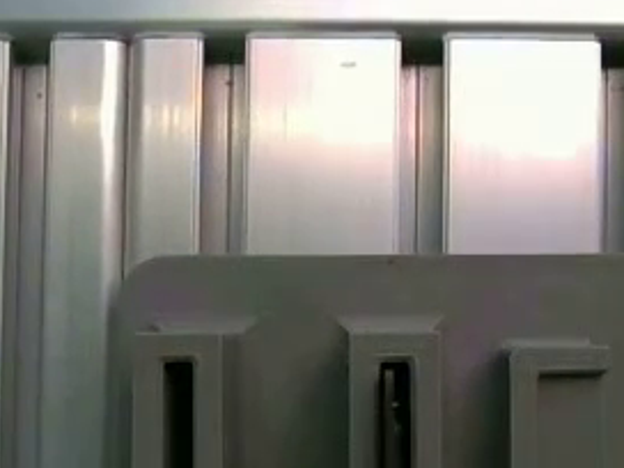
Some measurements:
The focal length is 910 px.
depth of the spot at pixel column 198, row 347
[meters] Roughly 0.150 m from the viewpoint.
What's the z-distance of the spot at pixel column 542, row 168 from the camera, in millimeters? It's 180 mm away.
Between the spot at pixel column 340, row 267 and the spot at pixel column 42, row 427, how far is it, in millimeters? I get 67 mm.
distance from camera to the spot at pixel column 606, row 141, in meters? Roughly 0.181 m from the viewpoint.
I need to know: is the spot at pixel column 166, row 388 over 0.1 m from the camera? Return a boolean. True
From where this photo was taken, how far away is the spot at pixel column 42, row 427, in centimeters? The camera is 17.8 cm from the spot at pixel column 42, row 427.
